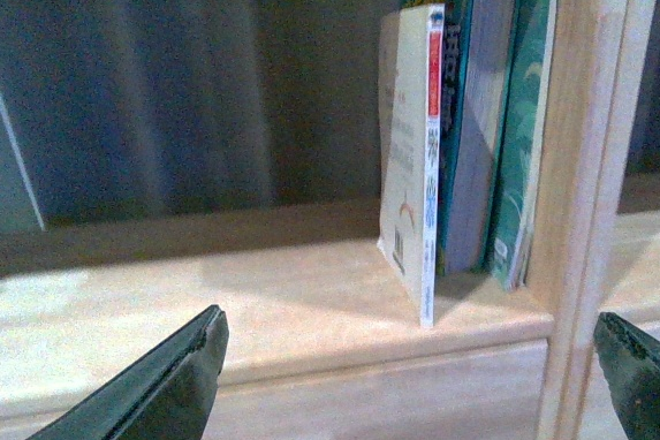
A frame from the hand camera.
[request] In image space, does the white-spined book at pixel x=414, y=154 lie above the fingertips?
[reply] Yes.
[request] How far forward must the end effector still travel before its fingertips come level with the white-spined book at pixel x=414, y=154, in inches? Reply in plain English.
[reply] Looking down the gripper's axis, the fingertips are behind the white-spined book at pixel x=414, y=154 by 7.8 in.
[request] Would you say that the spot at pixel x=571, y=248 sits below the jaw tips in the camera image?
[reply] No.
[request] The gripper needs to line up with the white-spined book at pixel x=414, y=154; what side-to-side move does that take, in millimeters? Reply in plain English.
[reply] The off-center distance of the white-spined book at pixel x=414, y=154 from the gripper centerline is 20 mm to the right.
